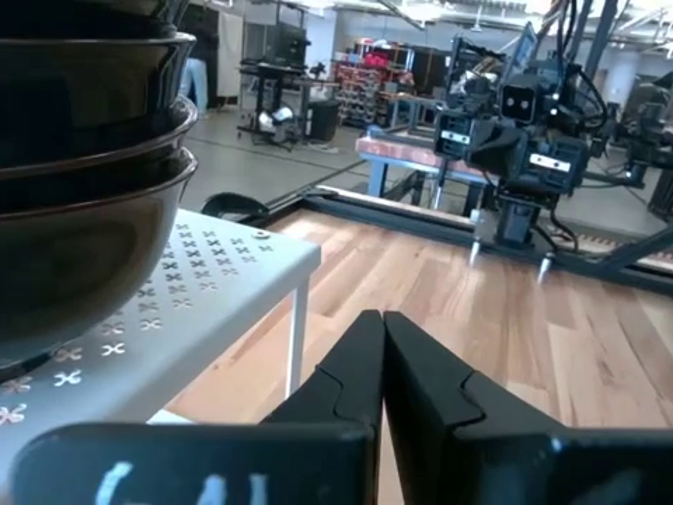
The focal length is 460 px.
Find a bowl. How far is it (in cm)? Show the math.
Position in the image: (9, 103)
Edge pixels: (43, 41), (45, 162)
Size in the image = √((45 − 43)² + (162 − 41)²) = 121 px
True size ≈ 2.4 cm
Distance from the camera = focal length × true size ÷ size in the image = 460 × 2.4 ÷ 121 = 9.1 cm
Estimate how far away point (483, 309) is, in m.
0.556
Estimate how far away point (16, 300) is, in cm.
10.6
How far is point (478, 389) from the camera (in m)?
0.068
